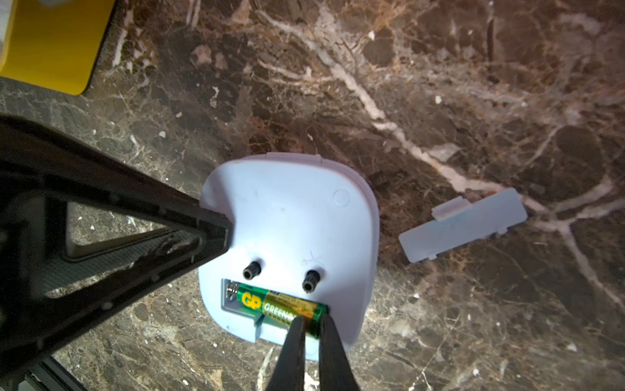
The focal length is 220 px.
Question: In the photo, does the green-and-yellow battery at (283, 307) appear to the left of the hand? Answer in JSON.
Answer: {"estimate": true}

